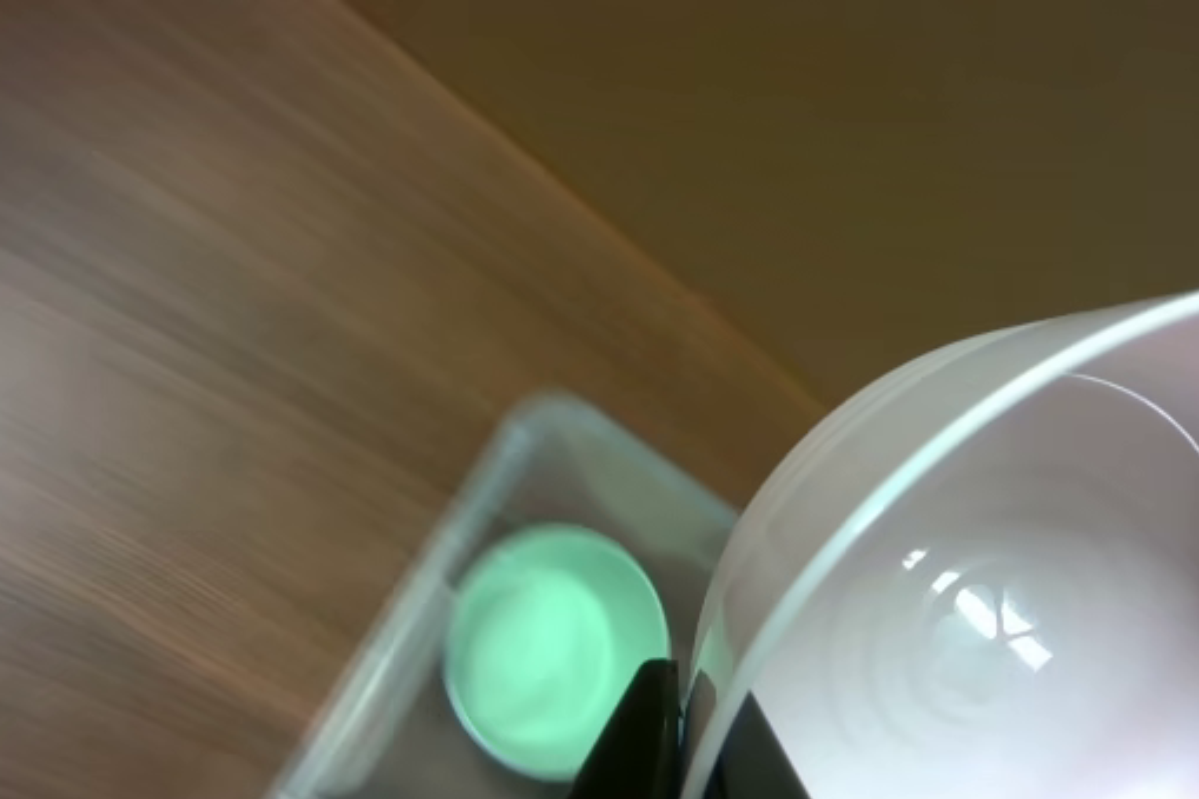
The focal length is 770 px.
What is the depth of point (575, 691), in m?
0.417
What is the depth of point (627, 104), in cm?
48.0
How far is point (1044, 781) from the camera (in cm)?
14.3
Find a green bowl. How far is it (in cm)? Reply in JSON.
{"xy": [557, 628], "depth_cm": 42.2}
